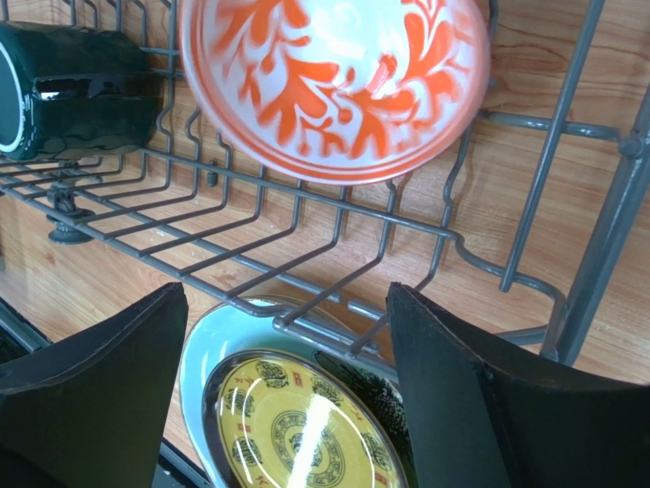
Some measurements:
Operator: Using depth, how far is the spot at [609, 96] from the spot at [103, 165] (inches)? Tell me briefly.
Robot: Looks like 13.9 in.
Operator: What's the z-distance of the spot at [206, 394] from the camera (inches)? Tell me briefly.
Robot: Close to 11.7 in.
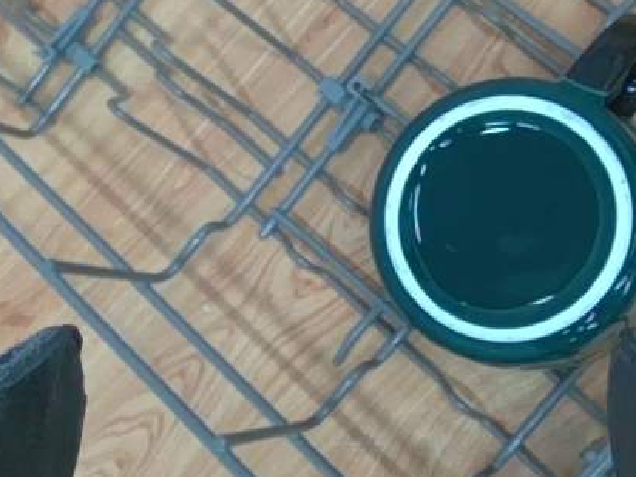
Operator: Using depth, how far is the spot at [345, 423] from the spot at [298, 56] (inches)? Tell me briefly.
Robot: Looks like 5.8 in.
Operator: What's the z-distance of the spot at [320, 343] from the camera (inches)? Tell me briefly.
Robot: Close to 15.5 in.
